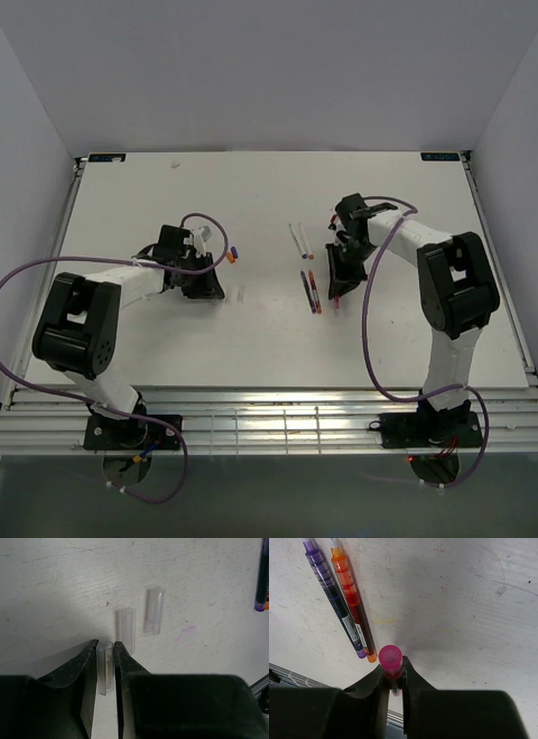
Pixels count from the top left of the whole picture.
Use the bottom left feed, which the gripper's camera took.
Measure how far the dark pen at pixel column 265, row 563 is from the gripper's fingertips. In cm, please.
about 20.5 cm
